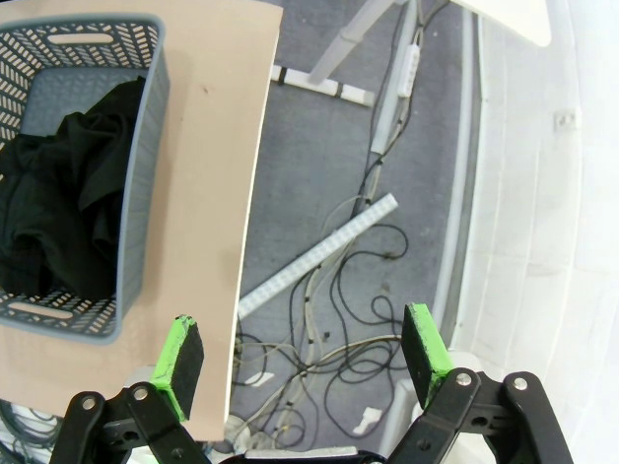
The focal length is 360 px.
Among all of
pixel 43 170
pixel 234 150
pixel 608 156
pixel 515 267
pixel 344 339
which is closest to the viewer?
pixel 43 170

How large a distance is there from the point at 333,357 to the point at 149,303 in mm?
1123

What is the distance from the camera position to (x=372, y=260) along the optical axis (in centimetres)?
142.3

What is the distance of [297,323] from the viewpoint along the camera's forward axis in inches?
53.42

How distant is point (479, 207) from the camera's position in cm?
141.2

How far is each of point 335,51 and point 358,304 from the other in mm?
945

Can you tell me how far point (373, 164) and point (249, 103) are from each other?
41.48 inches

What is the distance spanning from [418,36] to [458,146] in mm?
534

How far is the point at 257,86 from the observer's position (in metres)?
0.412

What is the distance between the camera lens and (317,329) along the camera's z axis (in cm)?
137.8

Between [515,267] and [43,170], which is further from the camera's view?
[515,267]

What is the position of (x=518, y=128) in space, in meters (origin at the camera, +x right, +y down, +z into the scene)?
(0.821, -0.413, 1.210)

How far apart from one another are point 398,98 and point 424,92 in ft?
0.460

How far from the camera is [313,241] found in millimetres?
1370

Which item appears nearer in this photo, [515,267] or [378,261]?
[515,267]

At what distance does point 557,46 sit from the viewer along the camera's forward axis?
98.3 cm

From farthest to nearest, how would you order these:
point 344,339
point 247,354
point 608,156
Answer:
point 344,339 > point 247,354 > point 608,156

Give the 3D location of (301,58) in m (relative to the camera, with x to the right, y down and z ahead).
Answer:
(-0.034, -0.695, 1.329)

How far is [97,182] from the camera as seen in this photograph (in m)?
0.282

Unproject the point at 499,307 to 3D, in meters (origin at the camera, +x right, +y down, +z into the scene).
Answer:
(0.720, 0.284, 1.215)

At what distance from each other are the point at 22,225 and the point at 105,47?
0.208 m

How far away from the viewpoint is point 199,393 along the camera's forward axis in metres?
0.418
